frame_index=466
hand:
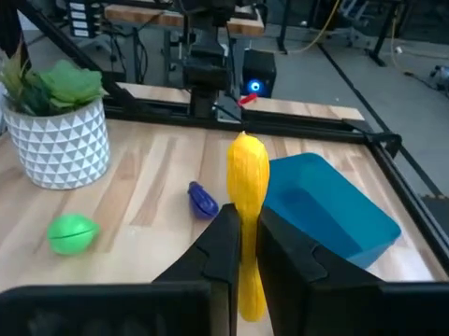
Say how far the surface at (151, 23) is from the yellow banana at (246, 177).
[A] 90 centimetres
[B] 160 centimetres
[B]
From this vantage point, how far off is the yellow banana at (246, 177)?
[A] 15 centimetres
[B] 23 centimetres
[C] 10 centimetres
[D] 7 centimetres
[C]
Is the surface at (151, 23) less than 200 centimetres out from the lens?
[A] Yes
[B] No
[A]
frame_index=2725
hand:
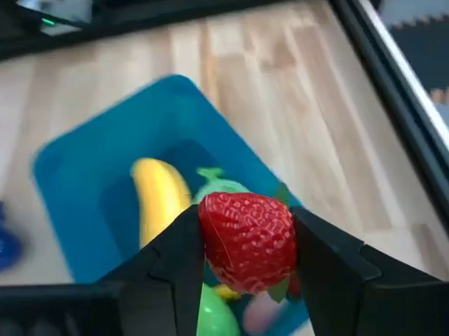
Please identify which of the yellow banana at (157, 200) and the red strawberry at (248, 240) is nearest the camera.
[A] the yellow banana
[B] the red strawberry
[B]
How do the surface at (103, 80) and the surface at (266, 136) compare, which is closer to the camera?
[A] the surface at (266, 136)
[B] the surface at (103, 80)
[A]
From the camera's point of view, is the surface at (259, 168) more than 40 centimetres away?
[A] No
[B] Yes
[A]
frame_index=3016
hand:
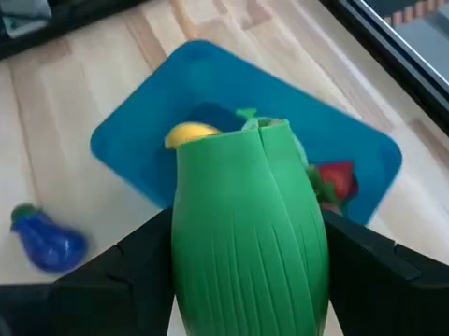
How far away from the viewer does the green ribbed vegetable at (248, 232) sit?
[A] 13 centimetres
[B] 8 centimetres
[B]
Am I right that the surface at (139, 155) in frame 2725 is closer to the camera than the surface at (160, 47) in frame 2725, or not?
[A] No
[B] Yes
[B]
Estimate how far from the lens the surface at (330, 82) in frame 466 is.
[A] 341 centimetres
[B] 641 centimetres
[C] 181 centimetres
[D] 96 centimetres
[A]
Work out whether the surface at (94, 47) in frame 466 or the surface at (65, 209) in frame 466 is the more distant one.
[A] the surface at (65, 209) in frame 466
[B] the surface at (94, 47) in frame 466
[B]
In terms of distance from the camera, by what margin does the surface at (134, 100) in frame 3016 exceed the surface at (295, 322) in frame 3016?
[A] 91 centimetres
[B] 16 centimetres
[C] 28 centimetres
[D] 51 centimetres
[B]
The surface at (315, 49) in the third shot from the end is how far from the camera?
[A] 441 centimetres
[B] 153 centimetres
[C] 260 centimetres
[A]
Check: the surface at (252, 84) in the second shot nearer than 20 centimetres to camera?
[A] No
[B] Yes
[A]
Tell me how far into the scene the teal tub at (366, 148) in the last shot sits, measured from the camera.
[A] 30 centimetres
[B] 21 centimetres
[B]
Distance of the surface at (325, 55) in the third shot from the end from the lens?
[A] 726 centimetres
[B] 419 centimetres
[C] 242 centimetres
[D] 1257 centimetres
[B]
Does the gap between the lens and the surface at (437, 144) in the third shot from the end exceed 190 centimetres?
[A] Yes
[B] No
[A]
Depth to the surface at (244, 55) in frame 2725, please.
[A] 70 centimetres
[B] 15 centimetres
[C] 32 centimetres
[C]
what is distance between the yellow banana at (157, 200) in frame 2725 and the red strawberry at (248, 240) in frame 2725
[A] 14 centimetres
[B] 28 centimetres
[A]
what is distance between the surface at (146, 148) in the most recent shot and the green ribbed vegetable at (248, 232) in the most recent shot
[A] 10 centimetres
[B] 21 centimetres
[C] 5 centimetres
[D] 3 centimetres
[B]
